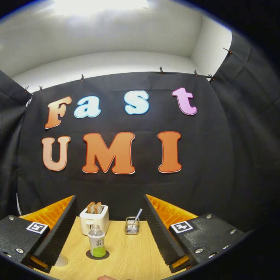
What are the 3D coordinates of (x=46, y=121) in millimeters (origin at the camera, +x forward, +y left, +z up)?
(903, 822, 204)

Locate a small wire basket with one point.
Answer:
(132, 225)

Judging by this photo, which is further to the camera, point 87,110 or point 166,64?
point 166,64

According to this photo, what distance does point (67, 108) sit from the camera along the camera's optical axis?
0.938 metres

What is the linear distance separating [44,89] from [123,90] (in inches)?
38.90

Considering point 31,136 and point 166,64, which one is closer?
point 31,136

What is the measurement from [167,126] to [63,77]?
169.9cm

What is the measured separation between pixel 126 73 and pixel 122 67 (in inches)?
25.97

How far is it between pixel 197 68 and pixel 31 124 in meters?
2.648

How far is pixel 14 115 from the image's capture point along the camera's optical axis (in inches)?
31.40

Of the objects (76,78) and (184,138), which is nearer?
(184,138)

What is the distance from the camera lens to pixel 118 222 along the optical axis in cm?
59.4

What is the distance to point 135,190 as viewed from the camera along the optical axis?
28.27 inches

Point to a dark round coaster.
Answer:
(90,255)

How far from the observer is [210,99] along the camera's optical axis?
981 millimetres

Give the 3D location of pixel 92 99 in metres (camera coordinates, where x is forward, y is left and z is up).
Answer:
(0.951, 0.369, 0.387)

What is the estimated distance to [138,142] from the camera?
0.807 metres

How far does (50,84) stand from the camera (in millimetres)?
1168

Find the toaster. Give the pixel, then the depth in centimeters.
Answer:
(94, 220), 43.5 centimeters

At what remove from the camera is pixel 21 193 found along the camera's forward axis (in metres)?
0.666
